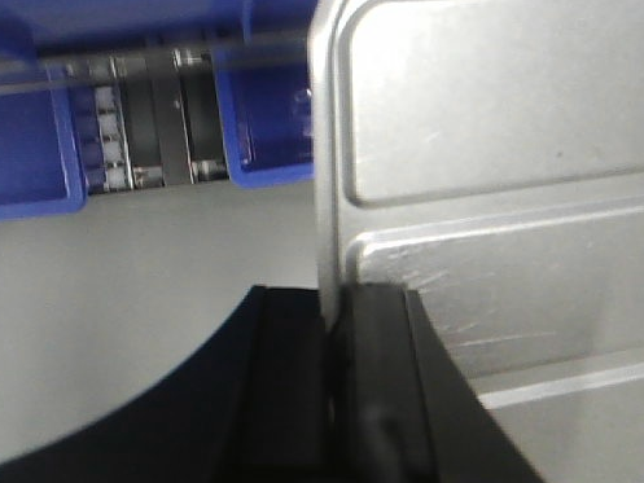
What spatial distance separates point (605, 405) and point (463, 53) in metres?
0.088

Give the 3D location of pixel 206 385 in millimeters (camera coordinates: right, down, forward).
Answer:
(-14, 18, 81)

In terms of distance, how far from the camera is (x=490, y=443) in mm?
75

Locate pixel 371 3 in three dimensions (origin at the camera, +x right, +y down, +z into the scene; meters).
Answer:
(0.009, -0.043, 0.112)

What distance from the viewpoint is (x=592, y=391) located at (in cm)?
14.6

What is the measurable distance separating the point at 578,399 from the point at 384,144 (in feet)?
0.249

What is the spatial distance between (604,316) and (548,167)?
3.8 cm

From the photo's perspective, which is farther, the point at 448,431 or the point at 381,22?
the point at 381,22

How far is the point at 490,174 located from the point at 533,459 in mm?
72

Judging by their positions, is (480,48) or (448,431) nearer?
(448,431)

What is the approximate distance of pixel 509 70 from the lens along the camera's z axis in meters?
0.115

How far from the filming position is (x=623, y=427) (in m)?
0.153

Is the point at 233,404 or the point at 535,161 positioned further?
the point at 535,161

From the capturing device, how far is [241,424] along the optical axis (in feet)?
0.248

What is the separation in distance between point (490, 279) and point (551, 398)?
0.112 feet

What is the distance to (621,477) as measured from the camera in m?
0.160

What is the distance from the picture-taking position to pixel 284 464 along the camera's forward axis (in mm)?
73

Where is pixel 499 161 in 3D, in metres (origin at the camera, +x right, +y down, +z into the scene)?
(0.034, -0.015, 0.122)

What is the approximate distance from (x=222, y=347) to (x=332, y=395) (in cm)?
1.7

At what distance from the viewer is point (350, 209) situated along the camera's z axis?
11.8cm

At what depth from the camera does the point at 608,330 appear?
0.141m
